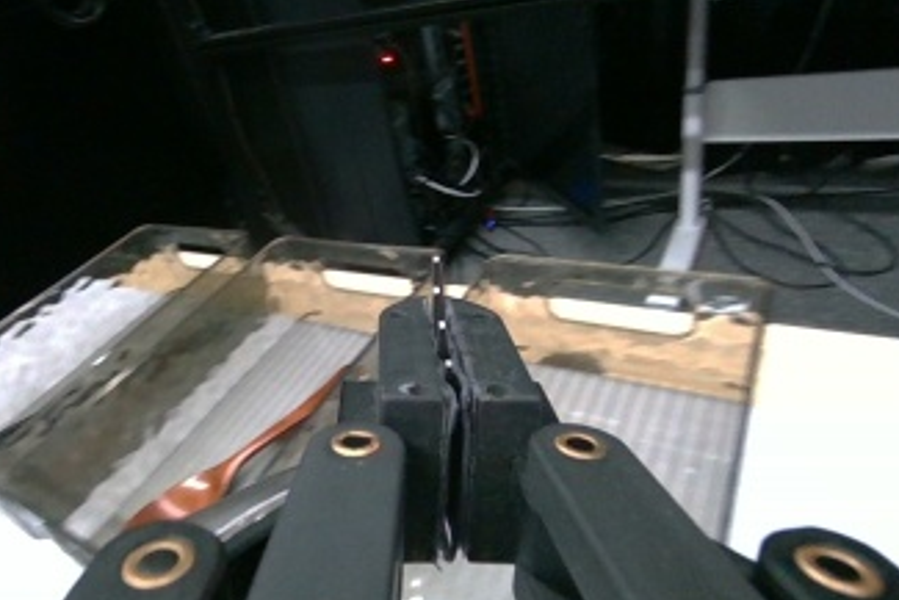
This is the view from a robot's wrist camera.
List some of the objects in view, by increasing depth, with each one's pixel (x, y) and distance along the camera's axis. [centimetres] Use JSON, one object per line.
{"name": "orange spoon", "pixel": [208, 488], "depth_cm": 36.3}
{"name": "black cable", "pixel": [659, 205], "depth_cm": 169.7}

